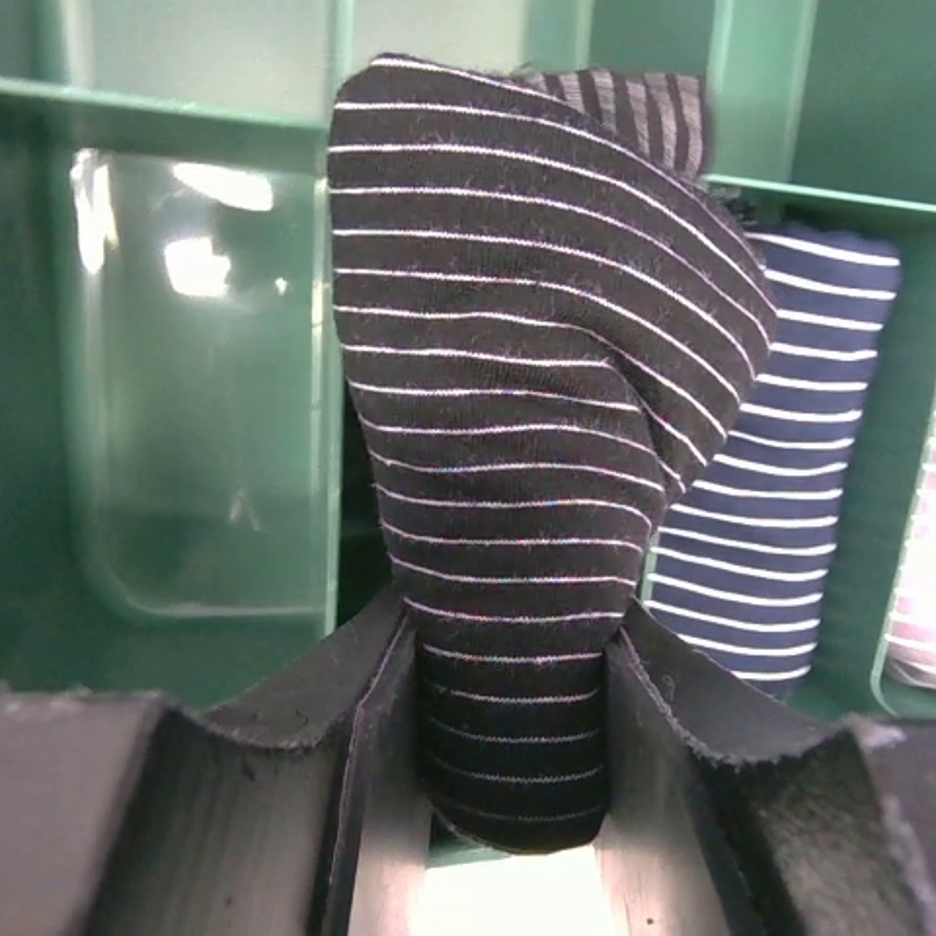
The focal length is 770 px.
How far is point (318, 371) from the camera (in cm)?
17.6
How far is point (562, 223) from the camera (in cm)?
9.5
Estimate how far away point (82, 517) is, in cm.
16.9
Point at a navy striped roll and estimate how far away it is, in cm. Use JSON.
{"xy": [784, 449], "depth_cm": 14.9}
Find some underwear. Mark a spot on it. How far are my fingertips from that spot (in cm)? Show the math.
Where the fingertips would meet: at (509, 572), depth ≈ 14.9 cm
Underwear: at (541, 390), depth ≈ 9.7 cm
Forward = object depth − fingertip depth = 9.7 − 14.9 = -5.2 cm
Right of the fingertips ≈ 0.4 cm
Down from the fingertips ≈ -2.9 cm
Total distance = √(forward² + right² + down²) = √((-5.2)² + 0.4² + (-2.9)²) = 6.0 cm
